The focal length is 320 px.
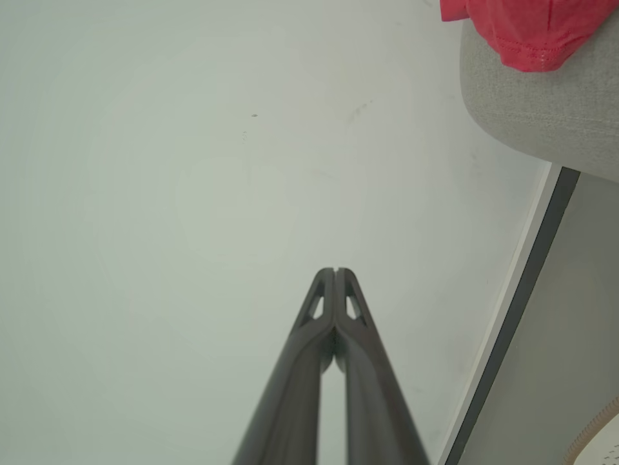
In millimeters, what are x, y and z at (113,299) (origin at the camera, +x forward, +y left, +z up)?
(656, 397, -135)

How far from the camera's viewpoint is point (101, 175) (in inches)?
22.38

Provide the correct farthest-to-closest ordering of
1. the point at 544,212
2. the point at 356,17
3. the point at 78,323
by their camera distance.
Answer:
the point at 78,323 → the point at 544,212 → the point at 356,17

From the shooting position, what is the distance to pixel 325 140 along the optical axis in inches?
21.35

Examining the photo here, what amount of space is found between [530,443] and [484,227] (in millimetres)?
487

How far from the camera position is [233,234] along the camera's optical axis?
0.60m

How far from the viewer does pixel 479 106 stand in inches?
13.36

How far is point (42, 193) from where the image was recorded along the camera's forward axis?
57.8 cm

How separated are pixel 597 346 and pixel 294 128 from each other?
0.64 metres

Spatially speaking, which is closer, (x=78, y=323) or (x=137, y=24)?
(x=137, y=24)

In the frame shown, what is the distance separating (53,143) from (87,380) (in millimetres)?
528

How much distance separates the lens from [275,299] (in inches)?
25.78

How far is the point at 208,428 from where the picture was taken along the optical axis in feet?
2.61

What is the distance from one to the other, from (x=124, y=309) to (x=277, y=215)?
0.38 meters

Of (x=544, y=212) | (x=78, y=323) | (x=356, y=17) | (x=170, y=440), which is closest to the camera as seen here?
(x=356, y=17)

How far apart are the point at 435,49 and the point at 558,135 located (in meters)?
0.33

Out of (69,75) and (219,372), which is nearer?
(69,75)

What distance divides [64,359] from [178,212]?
1.504 feet

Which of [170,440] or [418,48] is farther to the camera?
[170,440]

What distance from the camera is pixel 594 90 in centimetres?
18.1

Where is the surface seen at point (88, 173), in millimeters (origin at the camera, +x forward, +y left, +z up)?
(568, 378, 100)

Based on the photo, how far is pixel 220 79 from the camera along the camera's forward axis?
0.51 meters

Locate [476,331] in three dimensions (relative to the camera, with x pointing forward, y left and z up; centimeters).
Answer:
(68.5, -38.0, -22.7)
